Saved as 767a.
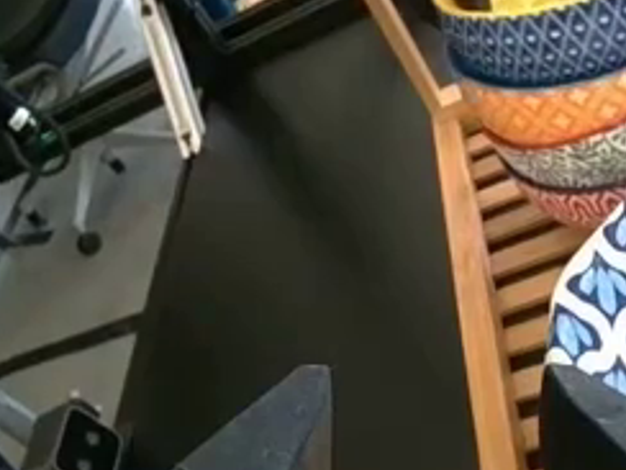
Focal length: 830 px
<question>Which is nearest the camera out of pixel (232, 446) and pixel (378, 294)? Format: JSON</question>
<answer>{"estimate": "pixel (232, 446)"}</answer>
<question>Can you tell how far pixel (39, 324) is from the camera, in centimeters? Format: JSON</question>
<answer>{"estimate_cm": 227.1}</answer>
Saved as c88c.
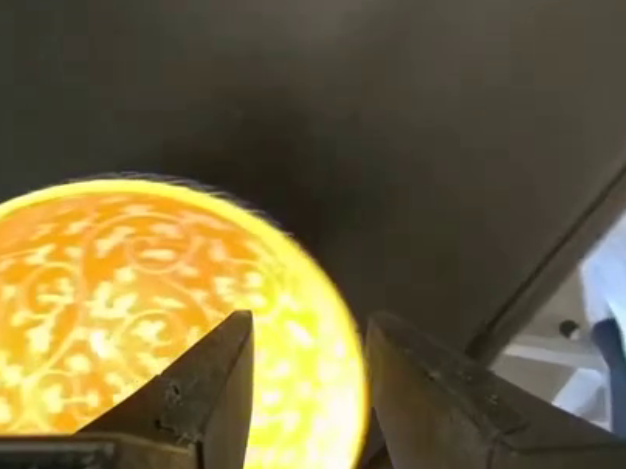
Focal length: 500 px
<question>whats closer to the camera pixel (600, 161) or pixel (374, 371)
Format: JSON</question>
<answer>{"estimate": "pixel (374, 371)"}</answer>
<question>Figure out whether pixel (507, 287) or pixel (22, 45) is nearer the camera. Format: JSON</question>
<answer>{"estimate": "pixel (22, 45)"}</answer>
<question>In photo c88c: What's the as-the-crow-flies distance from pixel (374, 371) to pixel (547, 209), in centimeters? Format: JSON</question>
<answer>{"estimate_cm": 11.3}</answer>
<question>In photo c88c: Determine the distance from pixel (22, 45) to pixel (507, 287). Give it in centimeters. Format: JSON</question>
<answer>{"estimate_cm": 18.0}</answer>
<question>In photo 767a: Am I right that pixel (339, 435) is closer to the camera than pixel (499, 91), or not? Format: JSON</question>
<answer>{"estimate": false}</answer>
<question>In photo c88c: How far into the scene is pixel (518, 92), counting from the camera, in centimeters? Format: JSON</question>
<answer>{"estimate_cm": 17.0}</answer>
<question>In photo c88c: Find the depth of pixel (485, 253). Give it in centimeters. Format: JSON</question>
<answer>{"estimate_cm": 18.3}</answer>
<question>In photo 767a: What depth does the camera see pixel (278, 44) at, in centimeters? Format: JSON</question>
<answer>{"estimate_cm": 77.3}</answer>
